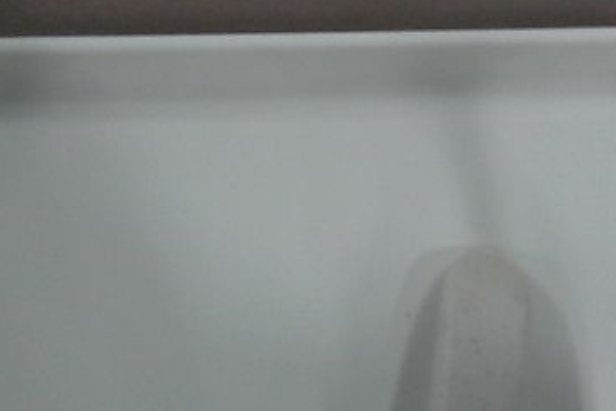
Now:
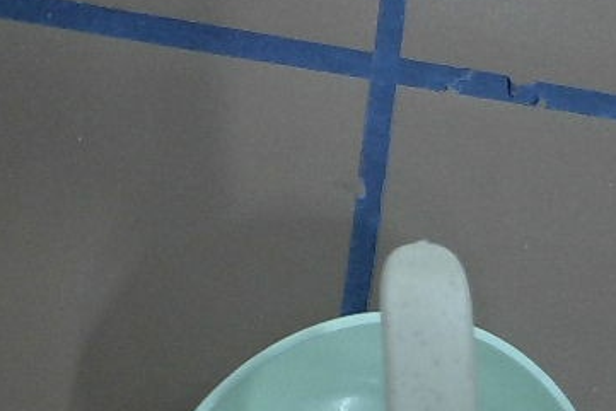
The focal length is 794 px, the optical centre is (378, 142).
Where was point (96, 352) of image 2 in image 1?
out of view
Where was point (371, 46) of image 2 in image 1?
out of view
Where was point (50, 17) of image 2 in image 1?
out of view
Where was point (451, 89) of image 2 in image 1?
out of view
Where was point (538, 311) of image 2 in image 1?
out of view
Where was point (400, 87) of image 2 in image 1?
out of view
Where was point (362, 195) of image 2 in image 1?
out of view
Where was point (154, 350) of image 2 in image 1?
out of view
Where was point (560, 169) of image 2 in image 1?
out of view
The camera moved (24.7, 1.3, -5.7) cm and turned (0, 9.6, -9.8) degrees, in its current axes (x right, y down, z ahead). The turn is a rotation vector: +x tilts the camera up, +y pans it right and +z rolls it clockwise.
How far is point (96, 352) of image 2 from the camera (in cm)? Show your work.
Same point in image 1: out of view, so can't triangulate
Depth ≈ 25.4 cm
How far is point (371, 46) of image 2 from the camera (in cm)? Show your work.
Same point in image 1: out of view, so can't triangulate
Depth ≈ 28.3 cm
